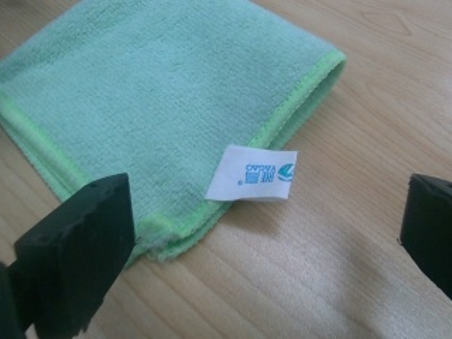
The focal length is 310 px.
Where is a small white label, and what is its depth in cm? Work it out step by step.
Position in the image: (253, 175)
Opposite edges: (215, 173), (293, 173)
Apparent size = 293 - 215 = 78 px
Actual size ≈ 3.0 cm
Distance = focal length · actual size / apparent size = 310 · 3.0 / 78 = 11.9 cm
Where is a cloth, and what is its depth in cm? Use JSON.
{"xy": [149, 81], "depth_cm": 14.9}
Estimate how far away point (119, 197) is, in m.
0.078
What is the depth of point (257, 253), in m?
0.116
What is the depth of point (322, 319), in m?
0.105
